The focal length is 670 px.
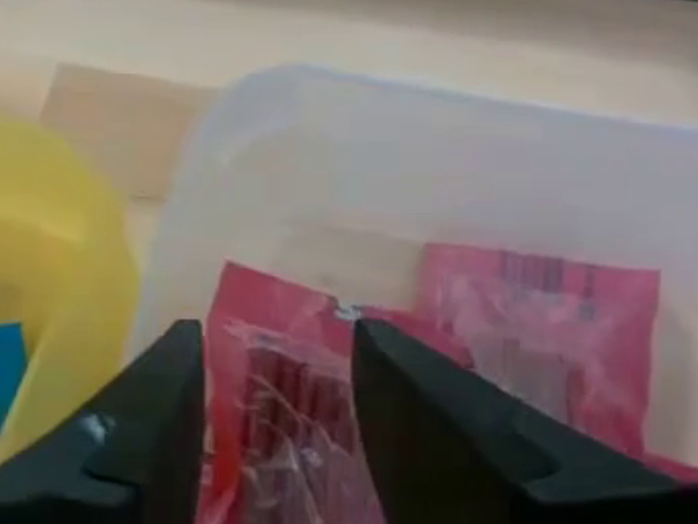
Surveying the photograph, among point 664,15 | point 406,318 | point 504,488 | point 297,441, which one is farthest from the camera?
point 664,15

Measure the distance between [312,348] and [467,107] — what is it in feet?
0.179

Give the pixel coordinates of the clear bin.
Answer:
[441, 103]

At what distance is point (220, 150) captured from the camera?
0.426 feet

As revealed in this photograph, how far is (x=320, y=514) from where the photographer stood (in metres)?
0.129

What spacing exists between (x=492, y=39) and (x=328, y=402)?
12.3 centimetres

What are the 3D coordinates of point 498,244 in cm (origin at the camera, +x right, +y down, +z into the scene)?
(3.7, -0.5, 18.1)

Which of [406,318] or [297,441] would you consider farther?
[406,318]

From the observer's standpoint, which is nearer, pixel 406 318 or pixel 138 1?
pixel 406 318

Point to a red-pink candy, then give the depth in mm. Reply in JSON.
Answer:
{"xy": [285, 338], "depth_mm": 130}

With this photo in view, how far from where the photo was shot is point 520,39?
0.200m

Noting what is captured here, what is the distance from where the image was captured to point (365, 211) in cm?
18.0

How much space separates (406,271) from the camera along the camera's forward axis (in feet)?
0.595

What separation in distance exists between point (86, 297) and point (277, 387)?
0.083m

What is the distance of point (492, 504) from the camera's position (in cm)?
6.8

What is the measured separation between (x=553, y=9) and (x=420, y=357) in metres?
0.147

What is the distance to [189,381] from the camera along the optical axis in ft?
0.260

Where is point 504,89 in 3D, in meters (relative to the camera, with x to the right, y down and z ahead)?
(0.042, -0.049, 0.196)

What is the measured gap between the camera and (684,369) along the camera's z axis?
176 mm
